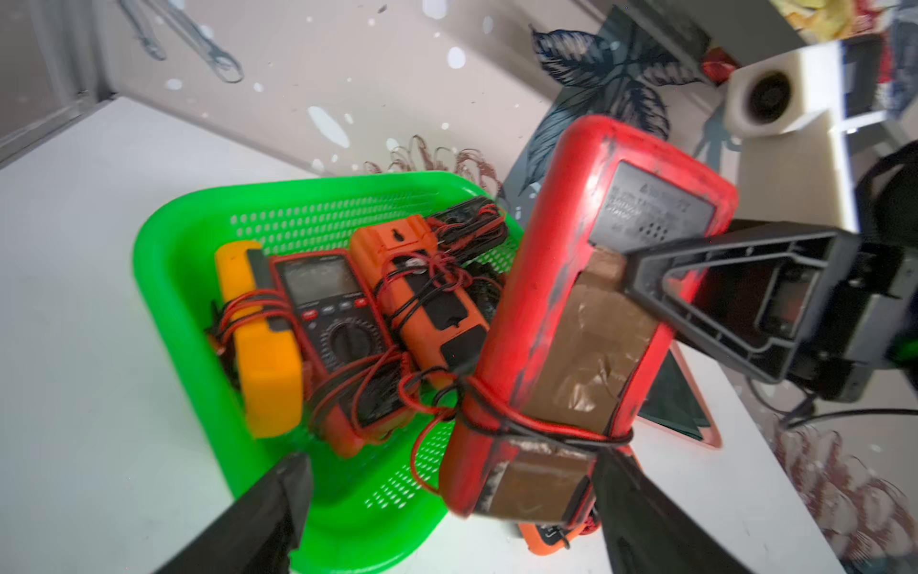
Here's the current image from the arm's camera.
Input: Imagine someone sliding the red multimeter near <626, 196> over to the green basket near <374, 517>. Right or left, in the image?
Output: left
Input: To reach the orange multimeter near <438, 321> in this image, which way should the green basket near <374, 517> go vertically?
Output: up
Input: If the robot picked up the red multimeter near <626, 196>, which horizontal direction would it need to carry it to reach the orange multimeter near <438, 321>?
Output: left
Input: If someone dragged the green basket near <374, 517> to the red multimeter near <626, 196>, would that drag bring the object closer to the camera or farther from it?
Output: closer
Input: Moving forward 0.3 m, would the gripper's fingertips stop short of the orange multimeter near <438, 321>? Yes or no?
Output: no
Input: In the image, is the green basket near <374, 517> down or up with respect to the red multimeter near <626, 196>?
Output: down
